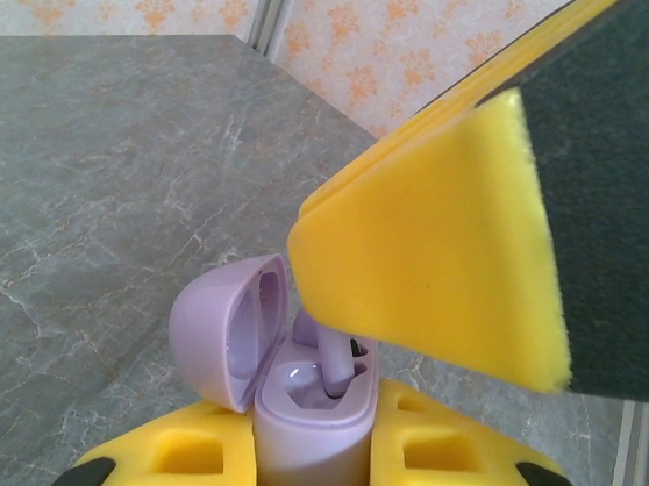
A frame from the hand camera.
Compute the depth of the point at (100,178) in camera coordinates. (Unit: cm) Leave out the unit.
37.6
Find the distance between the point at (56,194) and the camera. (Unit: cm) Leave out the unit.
34.4
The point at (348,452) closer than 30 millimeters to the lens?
nope
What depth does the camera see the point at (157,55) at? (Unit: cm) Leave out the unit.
57.9
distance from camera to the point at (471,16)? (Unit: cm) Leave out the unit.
58.7
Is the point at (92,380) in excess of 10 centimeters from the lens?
yep
